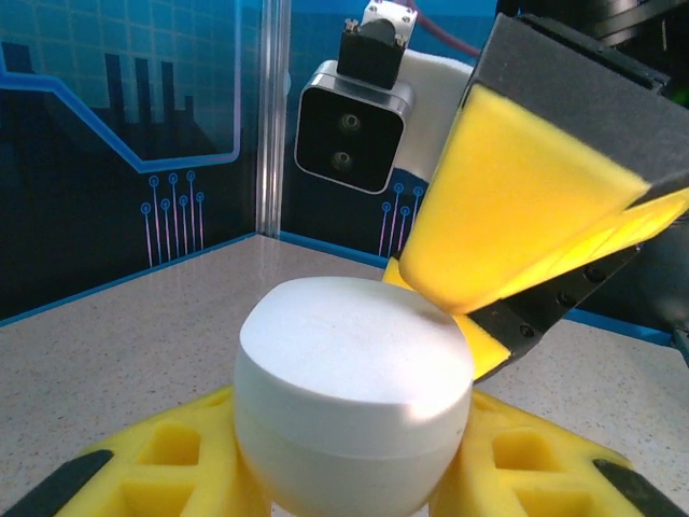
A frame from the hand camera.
Input: Depth to the spot at (118, 406), please. Use mm. Just the number.
Output: 363
Input: Compared with the spot at (572, 363), is the spot at (144, 287) closer to the camera? Return a boolean.
Output: False
Input: Which is farther from the spot the photo was taken from, the spot at (484, 151) or the spot at (642, 409)?
Output: spot at (642, 409)
Input: Range to the spot at (224, 97) in mm? Just the number.
Output: 721
